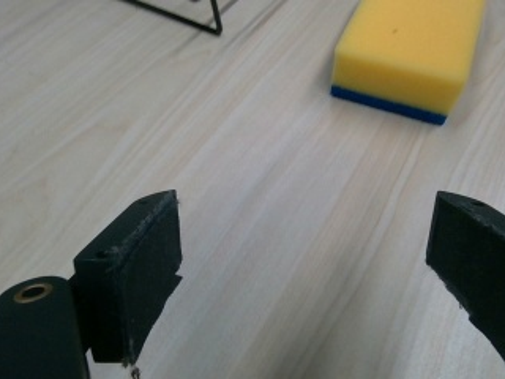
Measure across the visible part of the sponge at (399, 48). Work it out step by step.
Physical size ≈ 6.9 cm
Endpoints: (341, 35), (470, 65)
Size in the image = sqrt((470 - 341)^2 + (65 - 35)^2) = 132 px
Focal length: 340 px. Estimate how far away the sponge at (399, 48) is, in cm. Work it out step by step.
Depth = focal length * physical size / size in the image = 340 * 6.9 / 132 = 17.8 cm
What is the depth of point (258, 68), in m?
0.229
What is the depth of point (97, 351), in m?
0.069
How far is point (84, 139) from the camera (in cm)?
20.5
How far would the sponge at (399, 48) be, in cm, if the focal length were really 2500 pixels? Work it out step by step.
Depth = focal length * physical size / size in the image = 2500 * 6.9 / 132 = 130.7 cm
